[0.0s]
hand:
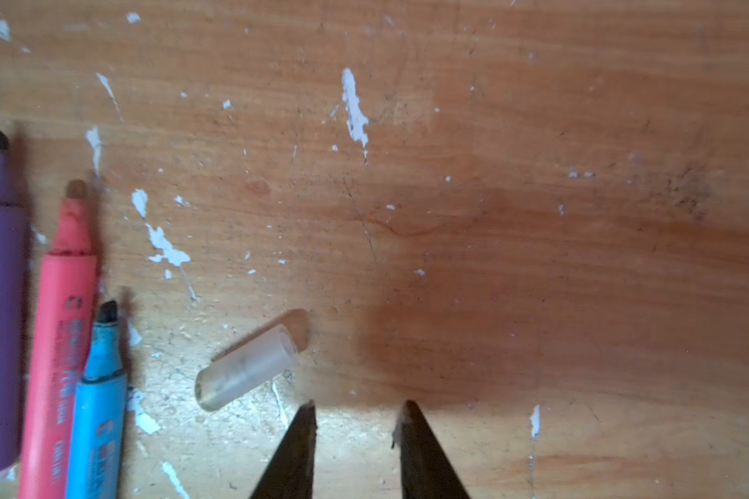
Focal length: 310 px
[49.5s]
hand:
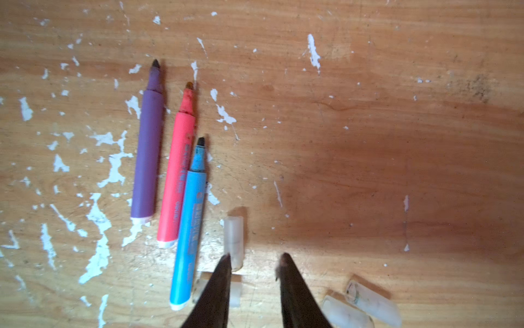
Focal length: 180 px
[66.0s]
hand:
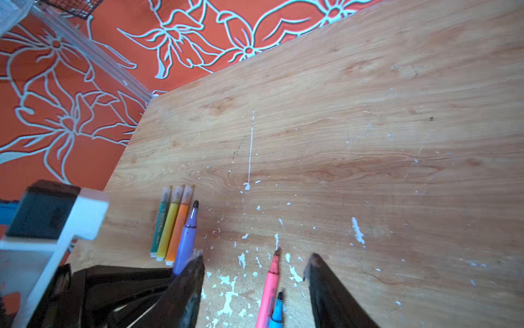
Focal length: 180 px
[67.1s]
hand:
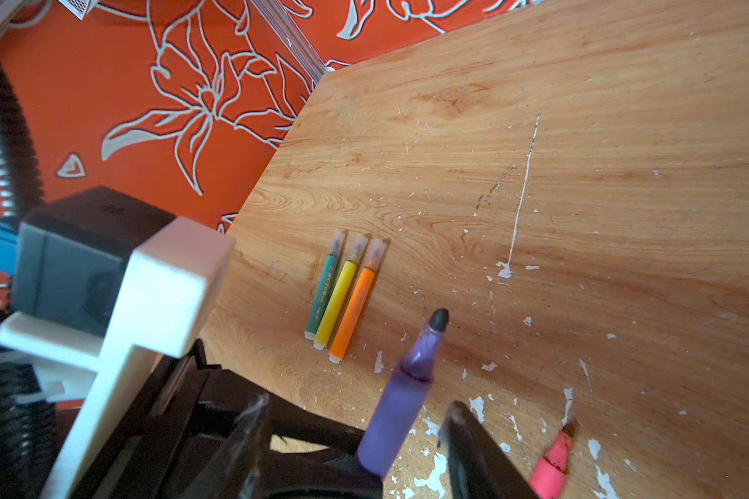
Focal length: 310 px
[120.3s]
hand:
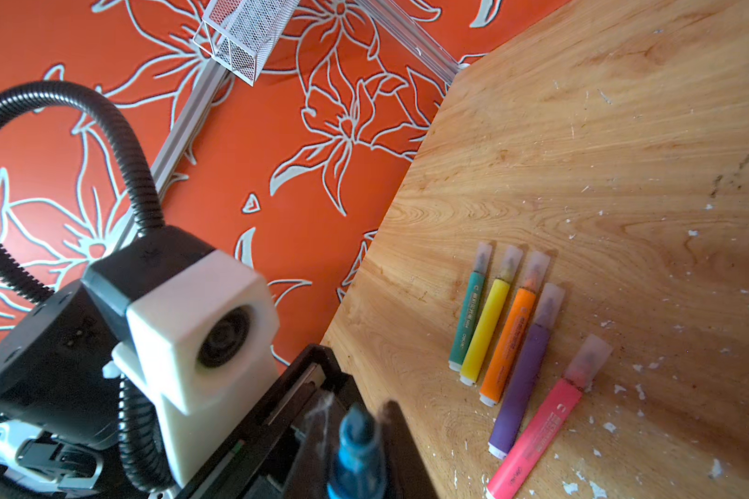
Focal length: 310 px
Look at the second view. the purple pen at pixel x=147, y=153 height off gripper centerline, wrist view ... Up: 2.7 cm
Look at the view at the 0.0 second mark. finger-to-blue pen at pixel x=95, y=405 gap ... 9.5 cm
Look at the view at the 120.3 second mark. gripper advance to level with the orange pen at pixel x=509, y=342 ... 14.0 cm
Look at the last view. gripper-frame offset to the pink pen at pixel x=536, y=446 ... Right: 12.6 cm, down: 13.1 cm, forward: 7.1 cm
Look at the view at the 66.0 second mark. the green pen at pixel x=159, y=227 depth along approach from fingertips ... 21.3 cm
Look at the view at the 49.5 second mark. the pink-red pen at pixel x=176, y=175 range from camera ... 14.2 cm
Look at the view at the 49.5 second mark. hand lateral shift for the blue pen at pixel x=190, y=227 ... Left: 4.8 cm
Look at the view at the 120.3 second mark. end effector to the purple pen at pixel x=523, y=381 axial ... 11.0 cm
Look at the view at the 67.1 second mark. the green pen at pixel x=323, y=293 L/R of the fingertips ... Left
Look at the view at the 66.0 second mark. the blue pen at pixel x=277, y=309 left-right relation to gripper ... Right
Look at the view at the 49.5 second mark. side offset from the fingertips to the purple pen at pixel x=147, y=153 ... Left: 8.3 cm
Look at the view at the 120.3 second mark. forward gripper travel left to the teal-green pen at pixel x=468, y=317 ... 19.3 cm
